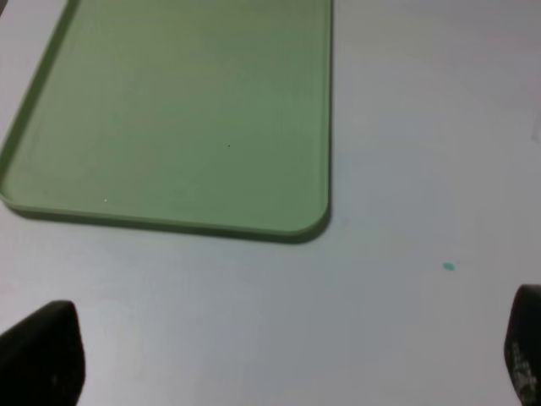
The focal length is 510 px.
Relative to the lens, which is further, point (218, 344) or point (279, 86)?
point (279, 86)

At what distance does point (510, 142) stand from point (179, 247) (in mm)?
298

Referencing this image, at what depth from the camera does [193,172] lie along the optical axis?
1.366 feet

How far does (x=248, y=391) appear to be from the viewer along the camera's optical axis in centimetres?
33.6

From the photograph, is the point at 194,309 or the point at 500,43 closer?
the point at 194,309

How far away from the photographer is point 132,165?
418 mm

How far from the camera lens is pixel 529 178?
1.424ft

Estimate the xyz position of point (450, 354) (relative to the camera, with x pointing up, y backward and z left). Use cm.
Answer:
(-10.5, -35.6, -12.7)

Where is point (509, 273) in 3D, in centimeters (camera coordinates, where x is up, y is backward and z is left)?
(-5.3, -38.8, -18.2)

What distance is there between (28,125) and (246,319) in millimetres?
246

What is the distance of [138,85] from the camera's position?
0.46 metres

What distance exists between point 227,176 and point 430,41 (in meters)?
0.26

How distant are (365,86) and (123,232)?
0.26 metres

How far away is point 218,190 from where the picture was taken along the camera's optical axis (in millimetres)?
408

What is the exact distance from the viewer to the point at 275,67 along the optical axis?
0.48m

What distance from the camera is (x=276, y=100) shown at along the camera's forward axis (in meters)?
0.46

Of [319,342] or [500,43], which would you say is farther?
[500,43]

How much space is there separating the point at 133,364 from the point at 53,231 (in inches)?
4.80

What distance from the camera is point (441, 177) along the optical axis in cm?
43.1

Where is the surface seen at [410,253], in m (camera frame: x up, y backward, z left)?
(-0.039, -0.394, -0.111)

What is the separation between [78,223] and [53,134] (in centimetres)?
8.8
